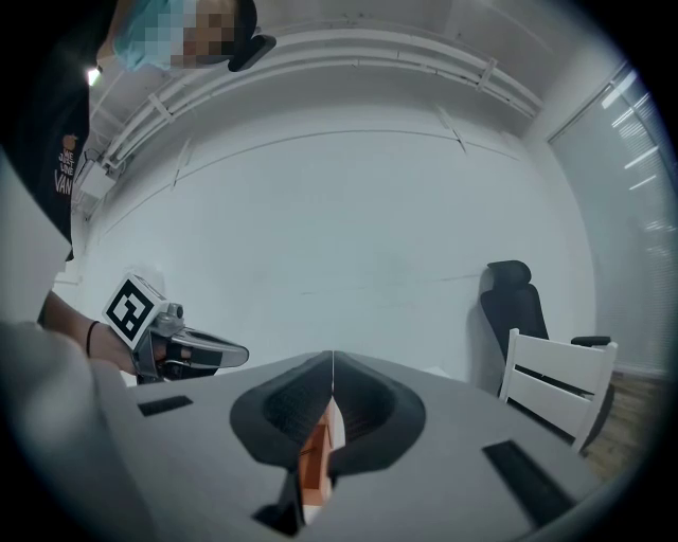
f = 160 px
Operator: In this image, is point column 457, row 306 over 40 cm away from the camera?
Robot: yes
